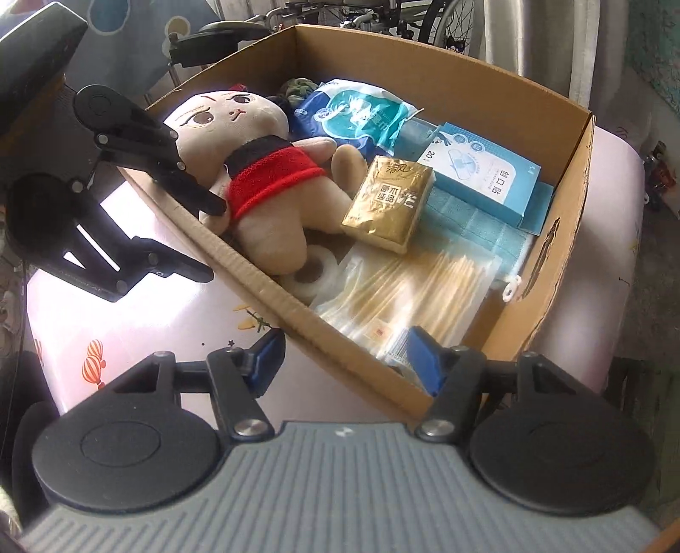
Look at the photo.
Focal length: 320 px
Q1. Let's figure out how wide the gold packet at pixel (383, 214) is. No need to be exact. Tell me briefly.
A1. roughly 5 cm

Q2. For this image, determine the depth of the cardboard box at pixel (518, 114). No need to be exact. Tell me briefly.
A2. It's 25 cm away.

